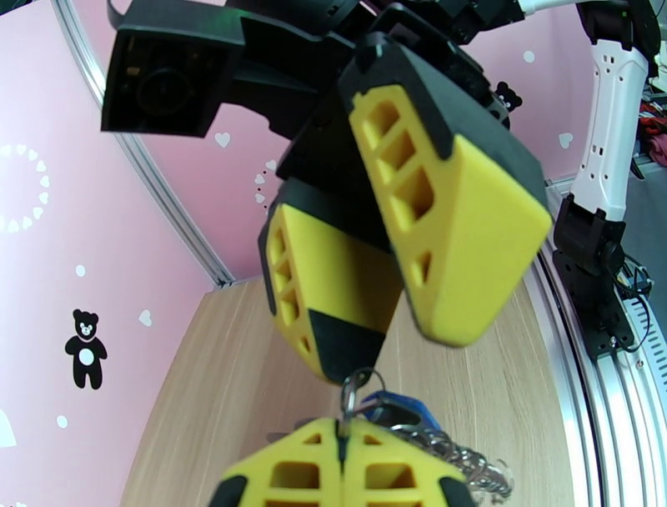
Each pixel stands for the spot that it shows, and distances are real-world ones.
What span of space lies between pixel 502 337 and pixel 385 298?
1.172 feet

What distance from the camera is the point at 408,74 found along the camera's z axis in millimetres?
72

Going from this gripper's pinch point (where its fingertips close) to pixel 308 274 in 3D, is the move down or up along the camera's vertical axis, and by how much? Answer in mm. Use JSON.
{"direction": "up", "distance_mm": 44}

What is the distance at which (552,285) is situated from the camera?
0.433 meters

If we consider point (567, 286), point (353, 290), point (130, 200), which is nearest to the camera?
point (353, 290)

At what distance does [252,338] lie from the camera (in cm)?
62.4

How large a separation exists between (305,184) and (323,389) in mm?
401

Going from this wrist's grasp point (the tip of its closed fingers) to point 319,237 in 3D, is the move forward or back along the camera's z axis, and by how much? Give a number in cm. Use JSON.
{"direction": "forward", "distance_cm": 2.9}

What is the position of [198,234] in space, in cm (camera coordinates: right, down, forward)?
(-36.2, -6.7, 82.2)

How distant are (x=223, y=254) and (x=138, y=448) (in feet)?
1.732

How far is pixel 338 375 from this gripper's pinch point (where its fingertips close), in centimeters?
1.7

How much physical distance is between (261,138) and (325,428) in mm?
667

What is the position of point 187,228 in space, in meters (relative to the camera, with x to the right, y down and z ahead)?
(-0.385, -0.081, 0.803)

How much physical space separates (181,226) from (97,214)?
0.241 meters

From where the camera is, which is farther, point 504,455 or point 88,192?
point 88,192

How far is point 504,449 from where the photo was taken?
29.9 cm

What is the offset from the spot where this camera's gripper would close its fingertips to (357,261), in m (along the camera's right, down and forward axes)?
(0.003, -0.048, 0.033)

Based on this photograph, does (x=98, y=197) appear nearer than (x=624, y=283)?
No

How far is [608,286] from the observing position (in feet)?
1.142

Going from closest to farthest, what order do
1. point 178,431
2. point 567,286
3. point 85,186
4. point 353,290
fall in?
point 353,290 → point 567,286 → point 178,431 → point 85,186

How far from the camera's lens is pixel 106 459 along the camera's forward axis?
434 millimetres

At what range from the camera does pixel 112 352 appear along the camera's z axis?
1.796ft

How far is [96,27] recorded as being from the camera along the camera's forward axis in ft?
1.621

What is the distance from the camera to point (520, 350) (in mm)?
383

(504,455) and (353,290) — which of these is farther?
(504,455)

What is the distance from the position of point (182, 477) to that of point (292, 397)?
0.784 feet

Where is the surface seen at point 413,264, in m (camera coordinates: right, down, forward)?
(0.014, 0.001, 0.068)
